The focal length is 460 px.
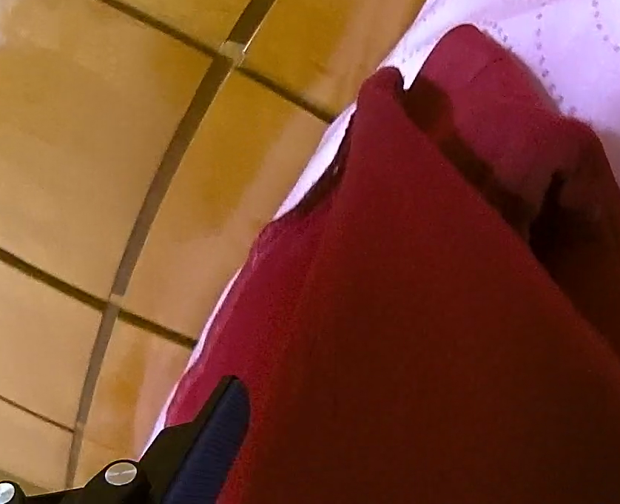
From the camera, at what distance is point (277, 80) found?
453 millimetres

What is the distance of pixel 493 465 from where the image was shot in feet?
0.248

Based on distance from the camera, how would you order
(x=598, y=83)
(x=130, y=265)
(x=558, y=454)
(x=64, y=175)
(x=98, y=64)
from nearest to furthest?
(x=558, y=454) → (x=598, y=83) → (x=98, y=64) → (x=64, y=175) → (x=130, y=265)

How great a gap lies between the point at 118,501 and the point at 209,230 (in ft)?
1.601

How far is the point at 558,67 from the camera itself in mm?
158

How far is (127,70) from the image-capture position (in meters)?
0.440

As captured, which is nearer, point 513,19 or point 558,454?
point 558,454

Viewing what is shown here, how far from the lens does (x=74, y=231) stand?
1.792 ft

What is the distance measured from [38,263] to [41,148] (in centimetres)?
17.5

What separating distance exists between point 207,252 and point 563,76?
1.579ft

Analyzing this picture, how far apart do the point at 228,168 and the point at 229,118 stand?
0.059 meters

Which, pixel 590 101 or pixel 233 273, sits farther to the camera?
pixel 233 273

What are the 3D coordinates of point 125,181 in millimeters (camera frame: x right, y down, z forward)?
(-224, -84, 513)

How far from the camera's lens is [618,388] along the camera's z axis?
7.1 cm

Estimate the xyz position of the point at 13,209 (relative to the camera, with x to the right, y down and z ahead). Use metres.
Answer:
(-0.407, -0.060, 0.522)

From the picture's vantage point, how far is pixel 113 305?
614 mm

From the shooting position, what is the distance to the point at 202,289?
1.977 ft
